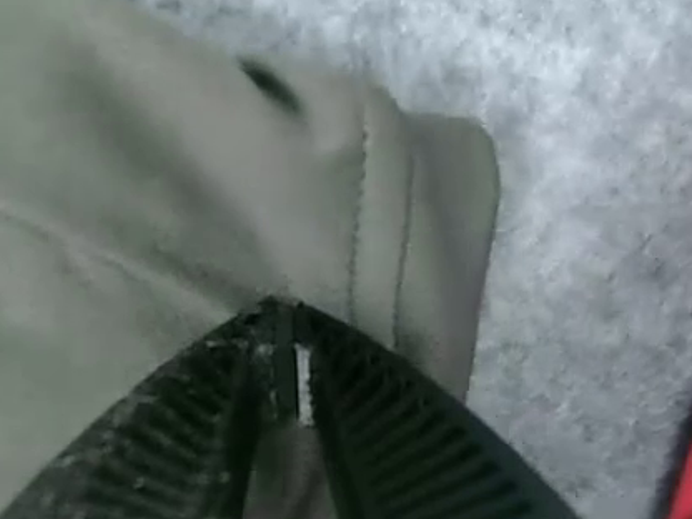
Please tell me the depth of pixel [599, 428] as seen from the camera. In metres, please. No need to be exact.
About 0.14 metres.
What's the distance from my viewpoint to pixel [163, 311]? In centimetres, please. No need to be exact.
About 12 centimetres.
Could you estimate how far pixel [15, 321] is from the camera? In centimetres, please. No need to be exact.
About 11 centimetres.
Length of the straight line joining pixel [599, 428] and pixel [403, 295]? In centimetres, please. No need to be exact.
About 5 centimetres.
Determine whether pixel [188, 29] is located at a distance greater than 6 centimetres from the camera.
Yes.
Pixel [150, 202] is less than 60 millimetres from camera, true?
No.
